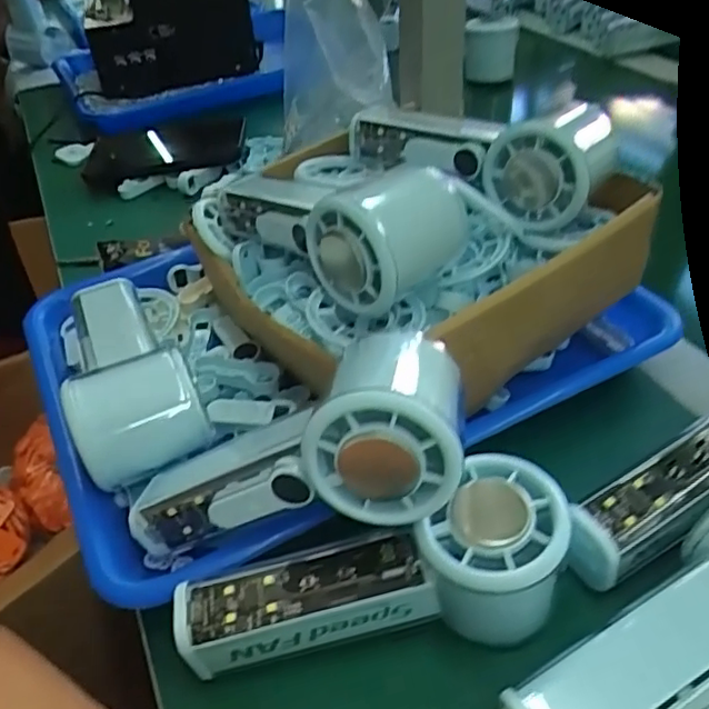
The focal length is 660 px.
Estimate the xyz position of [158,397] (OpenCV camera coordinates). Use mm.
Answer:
(-92, 20, 309)

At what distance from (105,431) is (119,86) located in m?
0.581

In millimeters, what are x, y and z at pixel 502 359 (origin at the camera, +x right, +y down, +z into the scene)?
(75, 3, 330)

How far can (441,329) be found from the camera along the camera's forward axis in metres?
0.287

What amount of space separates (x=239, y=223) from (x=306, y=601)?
0.717ft

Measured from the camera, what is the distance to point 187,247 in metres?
0.448

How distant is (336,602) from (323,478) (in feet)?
0.163

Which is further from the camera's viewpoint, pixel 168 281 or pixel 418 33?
pixel 418 33

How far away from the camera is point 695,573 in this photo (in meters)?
0.250

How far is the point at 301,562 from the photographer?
263 millimetres

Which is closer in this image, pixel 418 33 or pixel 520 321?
pixel 520 321

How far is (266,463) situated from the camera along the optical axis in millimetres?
264

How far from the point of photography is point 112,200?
0.575m

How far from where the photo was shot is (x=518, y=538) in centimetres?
23.7

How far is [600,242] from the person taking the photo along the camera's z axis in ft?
1.006

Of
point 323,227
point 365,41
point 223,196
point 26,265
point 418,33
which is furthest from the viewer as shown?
point 26,265

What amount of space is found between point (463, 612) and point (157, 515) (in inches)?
5.44

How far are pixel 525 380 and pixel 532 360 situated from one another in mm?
13

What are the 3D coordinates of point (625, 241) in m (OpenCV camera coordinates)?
(0.131, -0.055, 0.318)

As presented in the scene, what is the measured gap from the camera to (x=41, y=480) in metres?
0.717

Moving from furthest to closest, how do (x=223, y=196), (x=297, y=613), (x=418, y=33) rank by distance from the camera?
(x=418, y=33)
(x=223, y=196)
(x=297, y=613)

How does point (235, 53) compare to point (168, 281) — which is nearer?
point (168, 281)

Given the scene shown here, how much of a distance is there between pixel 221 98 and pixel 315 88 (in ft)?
0.596
